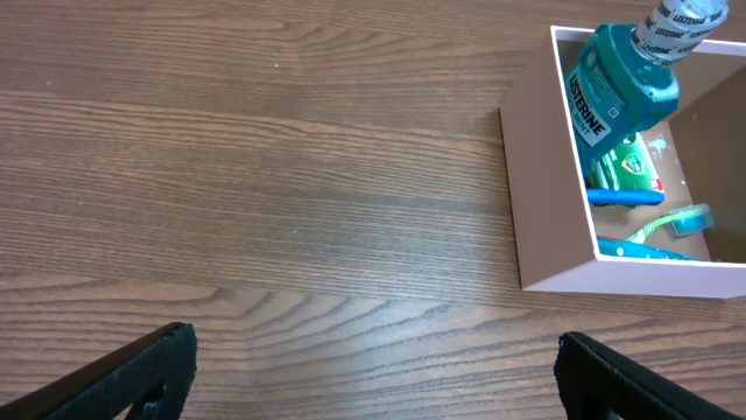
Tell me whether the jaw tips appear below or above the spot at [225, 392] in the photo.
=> above
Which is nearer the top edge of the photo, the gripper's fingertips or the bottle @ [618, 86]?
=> the bottle @ [618, 86]
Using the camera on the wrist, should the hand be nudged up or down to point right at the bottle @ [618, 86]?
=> up
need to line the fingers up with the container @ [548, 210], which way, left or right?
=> right
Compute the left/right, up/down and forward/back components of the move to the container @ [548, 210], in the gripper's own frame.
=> 12.8cm right / 4.9cm down / 17.8cm forward
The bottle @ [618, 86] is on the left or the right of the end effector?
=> right
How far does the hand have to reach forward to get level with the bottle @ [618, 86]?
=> 18.4cm
